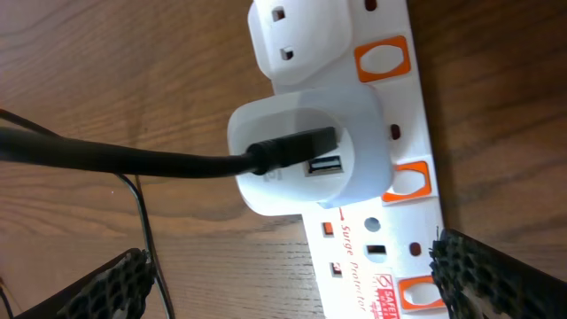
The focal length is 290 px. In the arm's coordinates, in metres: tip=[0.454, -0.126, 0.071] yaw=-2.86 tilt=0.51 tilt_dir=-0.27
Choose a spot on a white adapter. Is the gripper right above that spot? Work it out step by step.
White adapter: pixel (345, 177)
Where the gripper would land: (330, 208)
Offset right in the image ≈ 0.015 m
Offset up in the image ≈ 0.026 m
Image right, in the arm's axes = (cos(yaw), sin(yaw)) = (cos(-2.86), sin(-2.86)) = (-0.961, -0.278)
Image up, in the arm's axes = (-sin(yaw), cos(yaw)) = (0.278, -0.961)
Move = offset right × image right + offset up × image up = 0.015 × (-0.961, -0.278) + 0.026 × (0.278, -0.961) = (-0.007, -0.029) m
New position = tip + move = (0.454, -0.126) + (-0.007, -0.029) = (0.447, -0.155) m
Length of the move = √((-0.007)² + (-0.029)²) = 0.030 m
Lined up (within 0.02 m)? 0.030 ≥ 0.02, so no
